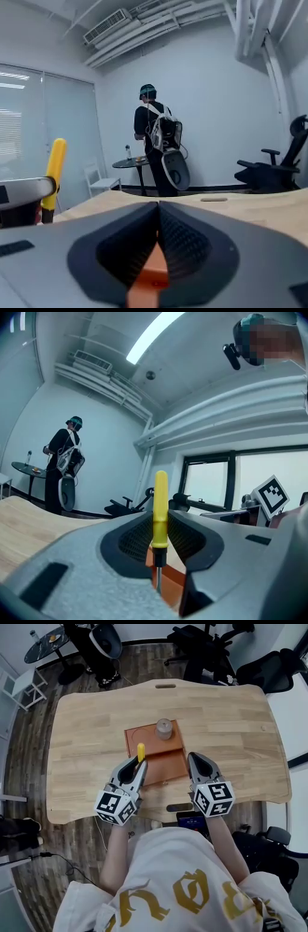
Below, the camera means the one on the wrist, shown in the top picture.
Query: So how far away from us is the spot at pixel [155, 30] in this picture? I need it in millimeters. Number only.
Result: 1669
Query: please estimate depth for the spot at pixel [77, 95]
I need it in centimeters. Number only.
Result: 223.4
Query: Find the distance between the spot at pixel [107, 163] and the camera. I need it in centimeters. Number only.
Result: 283.5
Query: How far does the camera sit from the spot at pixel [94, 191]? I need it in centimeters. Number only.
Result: 231.3
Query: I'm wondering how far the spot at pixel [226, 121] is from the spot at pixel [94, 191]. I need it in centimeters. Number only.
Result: 235.1
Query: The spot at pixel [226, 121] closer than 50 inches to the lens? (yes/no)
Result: No.
